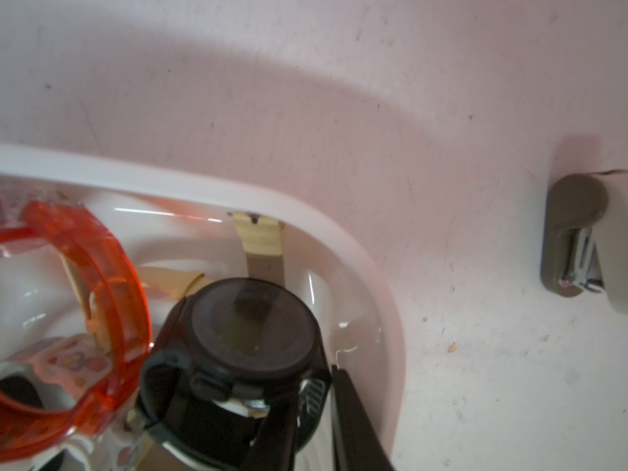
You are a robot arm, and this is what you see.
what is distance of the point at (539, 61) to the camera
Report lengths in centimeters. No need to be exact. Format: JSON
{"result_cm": 13}

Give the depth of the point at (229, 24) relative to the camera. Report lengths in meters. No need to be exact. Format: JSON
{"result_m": 0.11}

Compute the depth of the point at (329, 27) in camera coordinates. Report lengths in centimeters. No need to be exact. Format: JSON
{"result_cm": 11}

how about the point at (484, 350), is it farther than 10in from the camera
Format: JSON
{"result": false}

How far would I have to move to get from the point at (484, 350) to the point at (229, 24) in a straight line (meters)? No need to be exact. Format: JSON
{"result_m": 0.20}

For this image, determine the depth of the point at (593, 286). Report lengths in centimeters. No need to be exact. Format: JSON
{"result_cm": 14}

